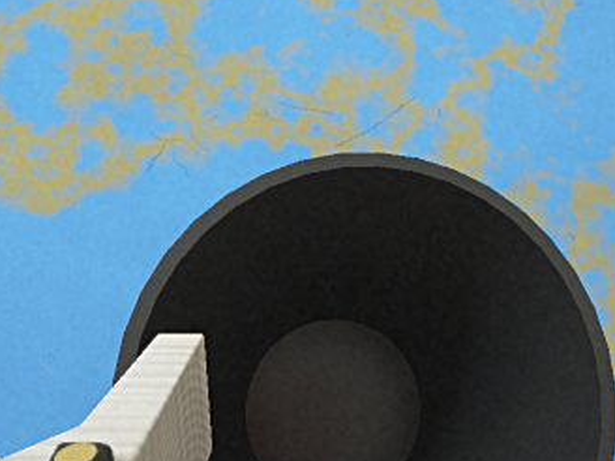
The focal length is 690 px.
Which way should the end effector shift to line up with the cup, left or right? left
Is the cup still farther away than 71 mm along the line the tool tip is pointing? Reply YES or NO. YES
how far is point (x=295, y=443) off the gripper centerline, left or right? 39 mm to the left
